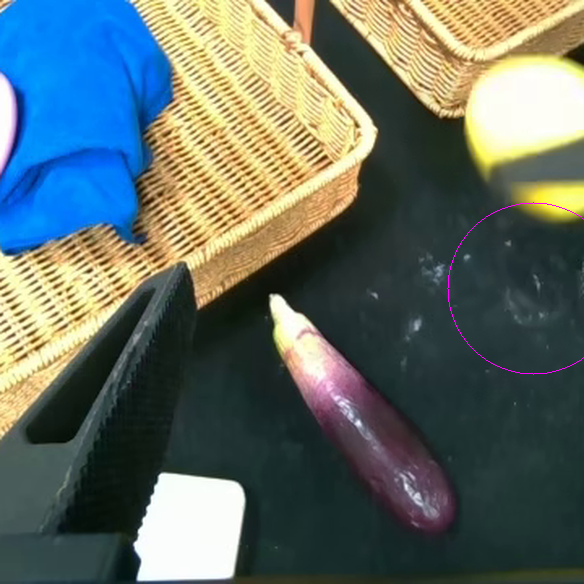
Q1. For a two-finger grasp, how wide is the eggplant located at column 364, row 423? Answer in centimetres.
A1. 3.8 cm

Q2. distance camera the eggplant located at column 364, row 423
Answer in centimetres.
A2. 30.0 cm

